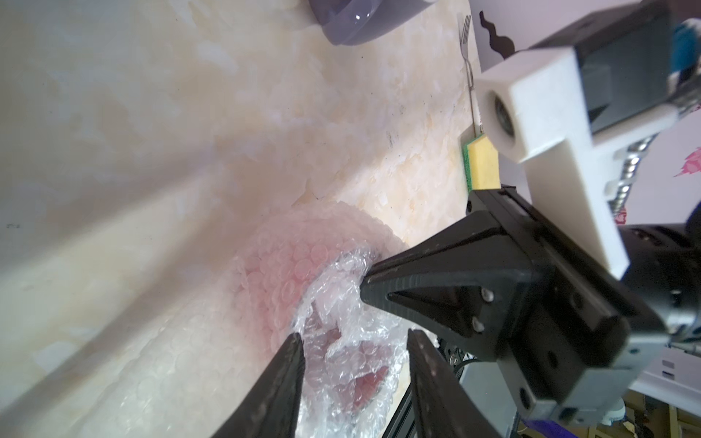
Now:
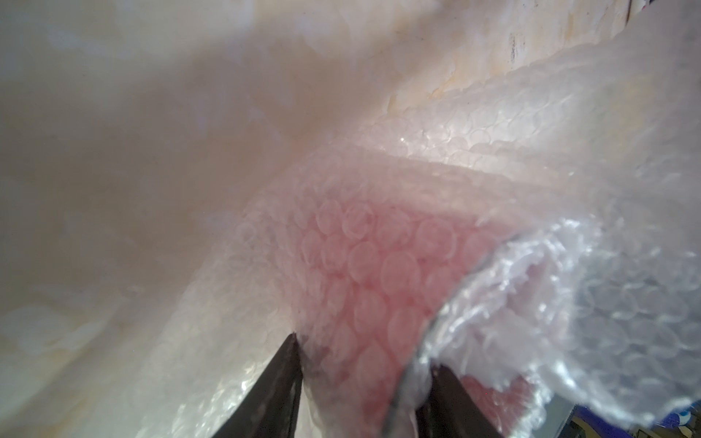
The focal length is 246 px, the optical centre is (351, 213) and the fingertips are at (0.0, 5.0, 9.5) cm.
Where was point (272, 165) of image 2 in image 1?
[228, 232]
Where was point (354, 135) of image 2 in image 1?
[284, 210]
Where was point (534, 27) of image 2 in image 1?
[403, 125]
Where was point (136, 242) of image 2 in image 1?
[134, 291]
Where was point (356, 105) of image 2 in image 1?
[283, 188]
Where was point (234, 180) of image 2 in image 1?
[202, 245]
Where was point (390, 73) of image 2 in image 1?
[305, 166]
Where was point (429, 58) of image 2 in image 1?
[331, 154]
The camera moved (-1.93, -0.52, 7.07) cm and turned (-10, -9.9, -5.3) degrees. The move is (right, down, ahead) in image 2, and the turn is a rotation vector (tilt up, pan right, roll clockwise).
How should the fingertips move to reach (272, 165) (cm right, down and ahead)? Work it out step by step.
Same point in image 1: (228, 232)
Lens distortion: small, but non-square pixels can throw off triangulation
Depth ≈ 11.0 cm
Right of the camera ≈ -3.6 cm
Down from the camera ≈ -2.0 cm
Offset = (right, down, depth) - fingertips = (-3.6, -2.0, 11.0) - (0.0, 5.0, 9.5) = (-3.6, -7.0, 1.5) cm
Between the fingers? no
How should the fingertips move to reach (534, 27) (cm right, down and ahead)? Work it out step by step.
Same point in image 1: (403, 125)
Lens distortion: small
Corrected for the turn = (403, 125) rotated by (10, 9.9, 5.3) degrees = (468, 74)
Disparity in x = 468 - 534 = -66 px
Pixels from centre = 468 - 351 = 117 px
Depth = (focal length × move right - pixels from centre × move ahead) / disparity = (246 × (-1.93) - 117 × 7.07) / (-66) = (-474.78 - 827.19) / (-66) = -1301.97 / (-66) = 19.7 cm
Right of the camera ≈ 14.7 cm
Down from the camera ≈ -14.0 cm
Offset = (right, down, depth) - fingertips = (14.7, -14.0, 19.7) - (0.0, 5.0, 9.5) = (14.7, -19.0, 10.2) cm
Between the fingers? no
